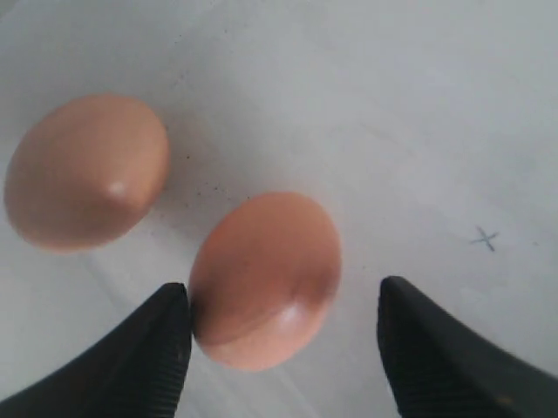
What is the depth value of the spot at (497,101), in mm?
146
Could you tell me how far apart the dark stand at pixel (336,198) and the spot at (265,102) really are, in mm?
Not visible.
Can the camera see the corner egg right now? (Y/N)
Y.
